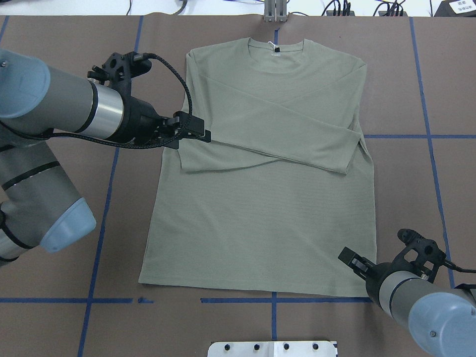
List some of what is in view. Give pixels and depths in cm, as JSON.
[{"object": "aluminium frame post", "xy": [275, 11], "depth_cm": 98.9}]
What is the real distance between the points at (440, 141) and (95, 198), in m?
0.870
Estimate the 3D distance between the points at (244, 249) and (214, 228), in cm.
8.5
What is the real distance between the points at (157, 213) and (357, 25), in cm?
77.7
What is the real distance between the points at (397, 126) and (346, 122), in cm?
13.9
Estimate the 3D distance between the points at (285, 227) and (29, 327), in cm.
58.1
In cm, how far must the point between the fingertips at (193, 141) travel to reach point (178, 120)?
12.1
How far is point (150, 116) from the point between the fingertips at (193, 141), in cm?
13.8
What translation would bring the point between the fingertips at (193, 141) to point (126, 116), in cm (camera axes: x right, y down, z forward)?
-5.3, -1.8, -16.6
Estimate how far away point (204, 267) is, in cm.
77.9
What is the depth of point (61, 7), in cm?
118.9
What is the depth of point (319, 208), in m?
0.828
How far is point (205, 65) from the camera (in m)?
0.974
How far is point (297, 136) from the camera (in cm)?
89.4
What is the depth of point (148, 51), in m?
0.983
